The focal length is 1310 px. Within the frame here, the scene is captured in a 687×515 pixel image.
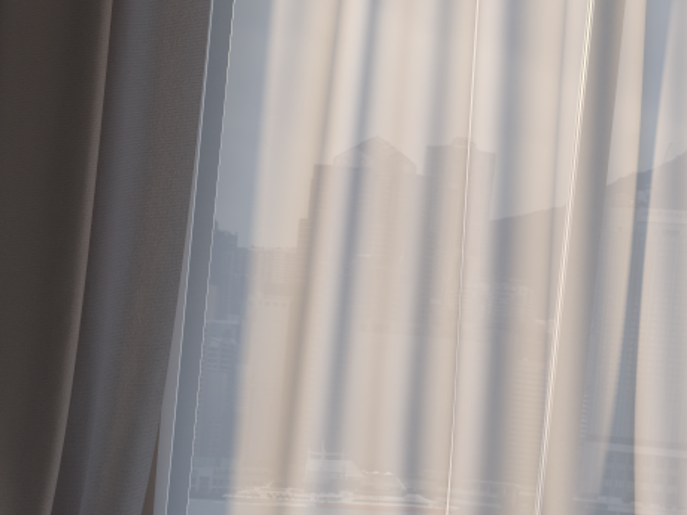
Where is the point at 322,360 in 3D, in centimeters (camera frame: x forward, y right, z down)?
(275, -4, 21)

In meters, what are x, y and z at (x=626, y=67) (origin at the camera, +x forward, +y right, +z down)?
(2.63, 0.57, -0.39)

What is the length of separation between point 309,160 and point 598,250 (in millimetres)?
621

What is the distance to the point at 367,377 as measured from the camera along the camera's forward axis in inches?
106

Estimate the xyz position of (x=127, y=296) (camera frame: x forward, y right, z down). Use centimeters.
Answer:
(253, -38, 7)

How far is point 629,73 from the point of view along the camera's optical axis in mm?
2632

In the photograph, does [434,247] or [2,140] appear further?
[434,247]

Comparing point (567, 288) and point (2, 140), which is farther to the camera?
point (567, 288)

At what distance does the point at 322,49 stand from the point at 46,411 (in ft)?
2.68

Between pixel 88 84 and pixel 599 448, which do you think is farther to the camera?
pixel 599 448

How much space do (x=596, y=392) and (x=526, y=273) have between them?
1.01 ft

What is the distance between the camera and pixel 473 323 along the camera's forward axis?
109 inches

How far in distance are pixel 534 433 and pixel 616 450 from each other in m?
0.18

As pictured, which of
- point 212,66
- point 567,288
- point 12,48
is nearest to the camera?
point 12,48

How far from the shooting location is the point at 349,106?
8.81ft

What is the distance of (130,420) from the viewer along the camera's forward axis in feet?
8.44

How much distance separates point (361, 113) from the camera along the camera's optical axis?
2.66 metres

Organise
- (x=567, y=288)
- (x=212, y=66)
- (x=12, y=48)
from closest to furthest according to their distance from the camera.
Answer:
(x=12, y=48)
(x=212, y=66)
(x=567, y=288)

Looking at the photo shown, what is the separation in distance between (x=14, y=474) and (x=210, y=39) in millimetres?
852

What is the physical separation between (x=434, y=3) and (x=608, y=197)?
530 mm

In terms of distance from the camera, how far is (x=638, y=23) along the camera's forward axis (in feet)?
8.61

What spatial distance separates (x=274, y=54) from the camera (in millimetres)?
2619

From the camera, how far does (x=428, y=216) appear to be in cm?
266
